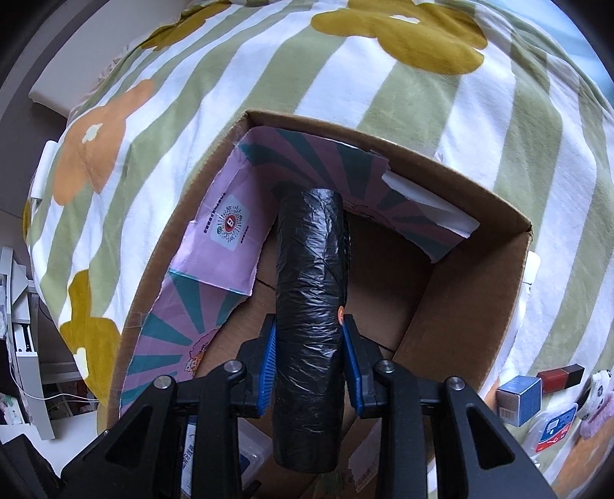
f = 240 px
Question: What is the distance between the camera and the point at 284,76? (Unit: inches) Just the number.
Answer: 7.9

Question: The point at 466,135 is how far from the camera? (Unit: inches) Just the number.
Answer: 6.3

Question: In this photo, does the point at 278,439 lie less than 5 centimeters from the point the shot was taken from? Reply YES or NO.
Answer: NO

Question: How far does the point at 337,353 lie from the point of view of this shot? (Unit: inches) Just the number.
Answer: 3.9

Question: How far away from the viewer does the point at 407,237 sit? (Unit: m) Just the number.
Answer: 0.161

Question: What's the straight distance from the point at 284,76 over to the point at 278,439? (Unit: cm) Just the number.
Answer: 31.4

